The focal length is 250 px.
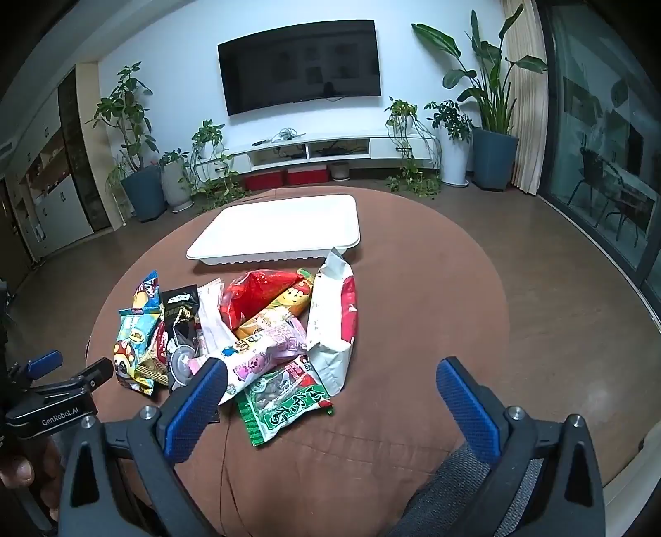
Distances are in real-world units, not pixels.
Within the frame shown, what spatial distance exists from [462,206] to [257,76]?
82.85 inches

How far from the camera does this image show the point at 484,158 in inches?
66.54

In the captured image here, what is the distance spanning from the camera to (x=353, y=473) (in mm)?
157

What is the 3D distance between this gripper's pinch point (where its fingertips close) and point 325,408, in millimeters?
102

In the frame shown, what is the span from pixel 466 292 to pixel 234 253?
33.1 centimetres

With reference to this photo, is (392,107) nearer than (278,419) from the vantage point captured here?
No

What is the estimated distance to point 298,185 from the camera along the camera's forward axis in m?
2.17

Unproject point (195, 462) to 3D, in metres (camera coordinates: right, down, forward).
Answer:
(-0.125, 0.162, 0.166)

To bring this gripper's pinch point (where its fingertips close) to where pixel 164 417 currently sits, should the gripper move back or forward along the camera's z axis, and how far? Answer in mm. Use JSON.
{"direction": "back", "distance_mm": 70}

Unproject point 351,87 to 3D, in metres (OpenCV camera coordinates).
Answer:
(0.178, -1.752, 1.714)

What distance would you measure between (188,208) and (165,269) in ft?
7.31

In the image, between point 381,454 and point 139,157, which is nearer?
point 381,454

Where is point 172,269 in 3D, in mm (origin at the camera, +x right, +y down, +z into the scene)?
(-314, -35, 428)

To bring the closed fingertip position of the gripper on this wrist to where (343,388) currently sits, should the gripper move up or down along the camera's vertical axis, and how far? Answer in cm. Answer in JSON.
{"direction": "down", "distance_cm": 5.8}

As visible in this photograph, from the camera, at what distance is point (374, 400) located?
210 mm

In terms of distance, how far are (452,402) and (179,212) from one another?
276.4cm

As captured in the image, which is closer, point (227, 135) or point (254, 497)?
point (254, 497)

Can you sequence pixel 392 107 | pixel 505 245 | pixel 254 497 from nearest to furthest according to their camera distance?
pixel 254 497 < pixel 505 245 < pixel 392 107

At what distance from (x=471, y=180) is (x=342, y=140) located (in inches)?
51.02

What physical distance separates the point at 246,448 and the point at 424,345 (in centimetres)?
20.1

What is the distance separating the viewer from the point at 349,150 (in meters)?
2.02

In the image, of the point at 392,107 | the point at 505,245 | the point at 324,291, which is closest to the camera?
the point at 324,291

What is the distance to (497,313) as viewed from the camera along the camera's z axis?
0.832 feet

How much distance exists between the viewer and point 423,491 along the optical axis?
13.4 centimetres

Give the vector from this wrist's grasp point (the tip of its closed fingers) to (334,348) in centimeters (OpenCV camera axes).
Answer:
(0.2, 1.7, 8.3)

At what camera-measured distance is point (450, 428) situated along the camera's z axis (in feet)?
0.57

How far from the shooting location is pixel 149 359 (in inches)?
8.32
